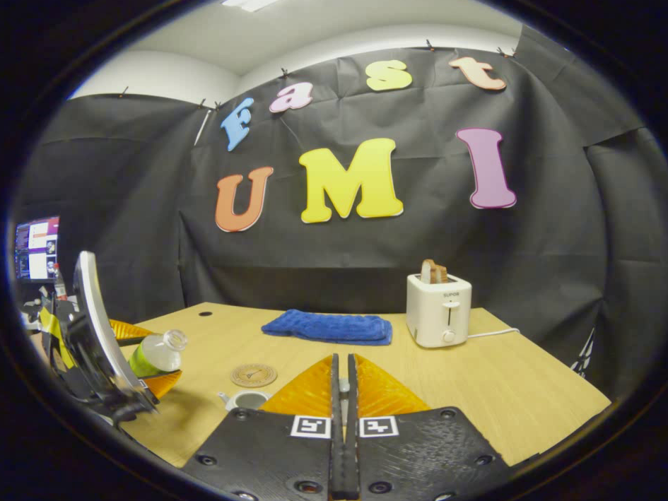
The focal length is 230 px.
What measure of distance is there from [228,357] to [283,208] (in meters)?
0.612

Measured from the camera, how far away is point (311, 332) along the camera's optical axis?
56.7 centimetres

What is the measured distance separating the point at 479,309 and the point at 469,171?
0.504m

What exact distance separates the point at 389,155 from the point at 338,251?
0.405 meters

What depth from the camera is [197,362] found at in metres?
0.387

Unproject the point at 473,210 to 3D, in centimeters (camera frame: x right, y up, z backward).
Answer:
(40.5, 13.6, -56.1)

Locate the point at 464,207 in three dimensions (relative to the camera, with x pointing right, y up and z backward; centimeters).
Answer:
(37.8, 14.5, -57.5)

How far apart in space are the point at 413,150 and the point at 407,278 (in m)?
0.467

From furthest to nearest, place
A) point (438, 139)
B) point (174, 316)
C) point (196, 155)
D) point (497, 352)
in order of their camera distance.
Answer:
1. point (196, 155)
2. point (174, 316)
3. point (438, 139)
4. point (497, 352)

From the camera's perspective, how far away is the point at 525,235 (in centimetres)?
49.1

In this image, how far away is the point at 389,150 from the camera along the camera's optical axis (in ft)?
2.234

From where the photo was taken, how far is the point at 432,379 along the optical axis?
31.7 cm

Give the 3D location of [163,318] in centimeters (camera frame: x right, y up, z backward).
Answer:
(-67.7, -29.6, -66.7)

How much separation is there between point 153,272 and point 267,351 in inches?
35.10

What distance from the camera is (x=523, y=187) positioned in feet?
1.550

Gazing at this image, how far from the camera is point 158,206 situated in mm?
934

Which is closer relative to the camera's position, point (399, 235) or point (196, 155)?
point (399, 235)

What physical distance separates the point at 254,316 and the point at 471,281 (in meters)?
0.745

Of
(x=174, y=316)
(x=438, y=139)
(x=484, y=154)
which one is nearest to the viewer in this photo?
(x=484, y=154)

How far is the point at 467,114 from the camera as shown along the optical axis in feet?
1.793

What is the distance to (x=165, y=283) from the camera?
943 millimetres

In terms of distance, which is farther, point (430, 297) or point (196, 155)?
point (196, 155)
